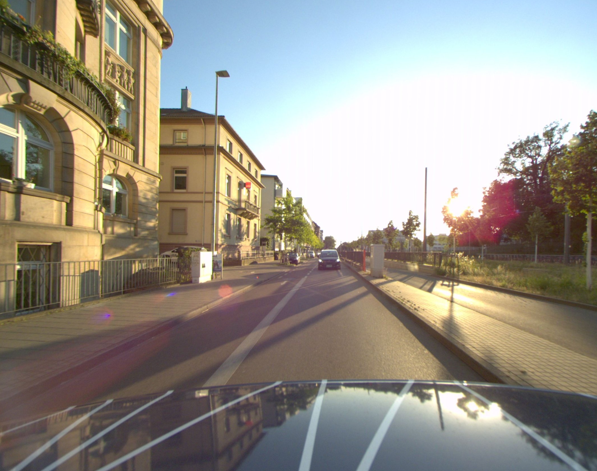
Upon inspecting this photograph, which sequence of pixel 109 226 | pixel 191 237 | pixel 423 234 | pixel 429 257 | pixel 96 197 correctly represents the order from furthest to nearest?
pixel 423 234 > pixel 191 237 > pixel 429 257 > pixel 109 226 > pixel 96 197

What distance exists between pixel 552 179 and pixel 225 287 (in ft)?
44.1

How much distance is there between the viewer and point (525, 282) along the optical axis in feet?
33.9

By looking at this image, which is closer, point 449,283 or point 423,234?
point 449,283

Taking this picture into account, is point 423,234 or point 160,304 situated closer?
point 160,304

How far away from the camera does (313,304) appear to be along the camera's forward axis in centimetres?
774

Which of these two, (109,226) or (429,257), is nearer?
(109,226)

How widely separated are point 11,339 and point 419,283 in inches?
555

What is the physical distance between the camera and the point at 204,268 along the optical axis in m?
11.7

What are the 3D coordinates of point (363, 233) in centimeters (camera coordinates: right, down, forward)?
(1780, -48, 6794)

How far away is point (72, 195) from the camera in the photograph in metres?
8.06

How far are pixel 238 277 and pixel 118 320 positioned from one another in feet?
28.7

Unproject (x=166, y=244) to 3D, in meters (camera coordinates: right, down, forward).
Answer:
(-11.08, 0.85, 23.19)

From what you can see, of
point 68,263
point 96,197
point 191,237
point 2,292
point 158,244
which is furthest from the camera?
point 191,237

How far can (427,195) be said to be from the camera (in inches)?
968

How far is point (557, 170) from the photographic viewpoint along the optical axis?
8.91 m

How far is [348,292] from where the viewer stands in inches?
379

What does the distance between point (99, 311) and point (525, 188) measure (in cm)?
6105

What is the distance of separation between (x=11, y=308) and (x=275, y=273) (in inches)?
498

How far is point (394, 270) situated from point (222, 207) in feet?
55.4

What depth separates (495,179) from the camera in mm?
55325

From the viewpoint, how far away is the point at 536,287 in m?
9.21

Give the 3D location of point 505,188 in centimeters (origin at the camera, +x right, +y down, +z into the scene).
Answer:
(3978, -898, 4580)
